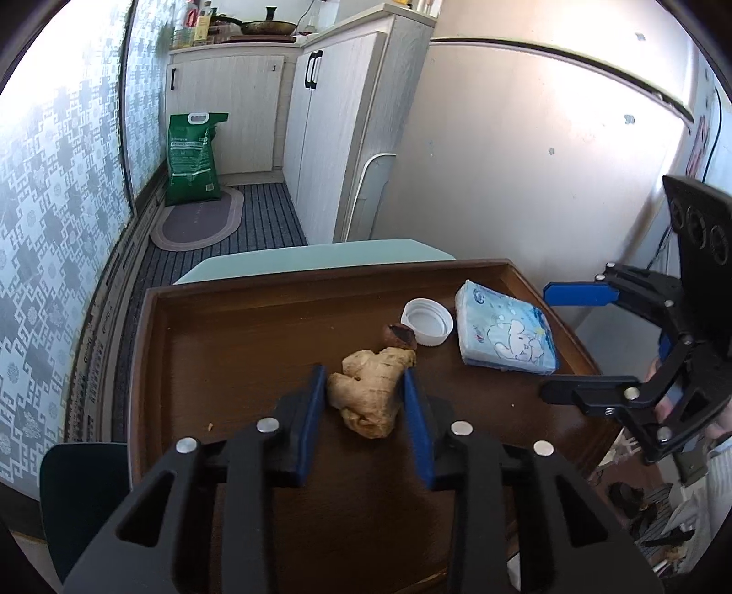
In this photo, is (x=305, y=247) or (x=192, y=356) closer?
(x=192, y=356)

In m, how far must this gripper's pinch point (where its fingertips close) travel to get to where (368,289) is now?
0.06

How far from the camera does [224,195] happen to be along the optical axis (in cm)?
111.6

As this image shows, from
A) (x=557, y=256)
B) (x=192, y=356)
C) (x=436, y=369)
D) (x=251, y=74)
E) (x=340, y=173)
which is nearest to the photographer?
(x=192, y=356)

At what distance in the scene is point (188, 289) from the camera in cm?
13.1

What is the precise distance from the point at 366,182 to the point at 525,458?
0.53 metres

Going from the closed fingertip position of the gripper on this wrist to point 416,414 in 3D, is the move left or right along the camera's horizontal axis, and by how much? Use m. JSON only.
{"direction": "right", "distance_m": 0.018}

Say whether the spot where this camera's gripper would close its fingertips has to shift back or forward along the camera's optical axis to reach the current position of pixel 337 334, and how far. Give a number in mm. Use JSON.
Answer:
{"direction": "forward", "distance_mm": 19}

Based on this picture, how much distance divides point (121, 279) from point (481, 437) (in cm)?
88.5

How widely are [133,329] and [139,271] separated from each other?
251 millimetres

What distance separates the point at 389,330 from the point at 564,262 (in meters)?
0.20

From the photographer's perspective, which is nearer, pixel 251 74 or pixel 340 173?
pixel 340 173

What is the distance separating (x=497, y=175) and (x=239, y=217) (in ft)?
3.26

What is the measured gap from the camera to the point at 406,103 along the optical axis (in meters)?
0.41

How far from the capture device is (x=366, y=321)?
0.16 metres

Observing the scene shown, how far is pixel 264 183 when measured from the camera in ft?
4.14

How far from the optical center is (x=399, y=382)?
4.65 inches

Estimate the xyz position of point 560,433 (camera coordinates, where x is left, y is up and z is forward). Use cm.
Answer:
(-12.0, -8.0, 12.6)

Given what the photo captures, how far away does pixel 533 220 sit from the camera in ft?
0.78

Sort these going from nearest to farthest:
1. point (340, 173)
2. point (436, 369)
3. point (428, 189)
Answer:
point (436, 369)
point (428, 189)
point (340, 173)

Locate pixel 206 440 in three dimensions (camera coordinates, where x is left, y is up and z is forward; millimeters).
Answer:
(66, -58, 94)

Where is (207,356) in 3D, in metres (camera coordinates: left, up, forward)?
(0.077, -0.027, 0.122)

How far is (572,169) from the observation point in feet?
0.59

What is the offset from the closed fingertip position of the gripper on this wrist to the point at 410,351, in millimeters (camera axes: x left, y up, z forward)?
(-23, 12, 0)

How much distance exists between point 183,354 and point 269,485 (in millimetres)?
93

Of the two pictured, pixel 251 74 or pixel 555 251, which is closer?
pixel 555 251

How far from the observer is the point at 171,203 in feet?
3.21
